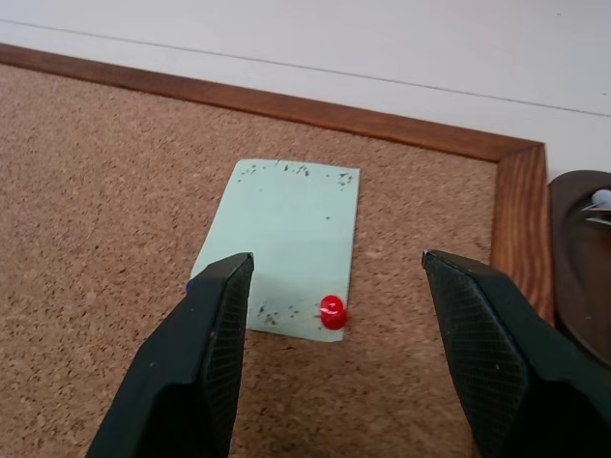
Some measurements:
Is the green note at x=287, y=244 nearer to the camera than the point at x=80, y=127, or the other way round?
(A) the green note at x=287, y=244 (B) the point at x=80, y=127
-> (A) the green note at x=287, y=244
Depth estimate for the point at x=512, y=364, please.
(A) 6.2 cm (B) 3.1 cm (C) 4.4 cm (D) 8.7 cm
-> (A) 6.2 cm
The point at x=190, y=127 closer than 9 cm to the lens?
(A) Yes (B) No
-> (B) No
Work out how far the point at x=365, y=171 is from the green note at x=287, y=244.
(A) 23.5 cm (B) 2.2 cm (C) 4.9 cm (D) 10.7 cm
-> (C) 4.9 cm
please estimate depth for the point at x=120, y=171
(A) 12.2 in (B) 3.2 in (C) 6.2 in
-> (C) 6.2 in
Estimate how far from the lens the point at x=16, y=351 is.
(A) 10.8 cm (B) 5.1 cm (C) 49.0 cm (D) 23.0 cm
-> (A) 10.8 cm
